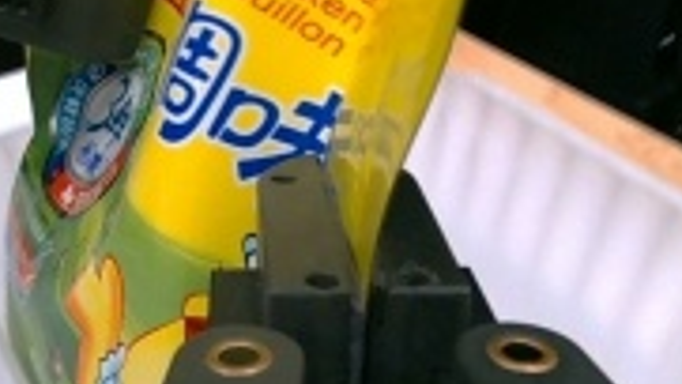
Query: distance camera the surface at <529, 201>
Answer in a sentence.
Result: The range from the camera to the surface at <529, 201> is 23.8 centimetres.
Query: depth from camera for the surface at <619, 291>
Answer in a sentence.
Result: The z-distance from the camera to the surface at <619, 291> is 22.2 centimetres.
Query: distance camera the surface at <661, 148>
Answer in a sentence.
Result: The camera sees the surface at <661, 148> at a depth of 42.5 centimetres.
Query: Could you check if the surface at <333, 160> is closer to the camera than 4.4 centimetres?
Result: No.
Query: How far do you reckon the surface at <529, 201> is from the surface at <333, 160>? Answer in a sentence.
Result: Going straight from the surface at <529, 201> to the surface at <333, 160> covers 14.7 centimetres.
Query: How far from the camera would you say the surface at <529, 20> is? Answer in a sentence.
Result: The surface at <529, 20> sits 160.6 centimetres from the camera.
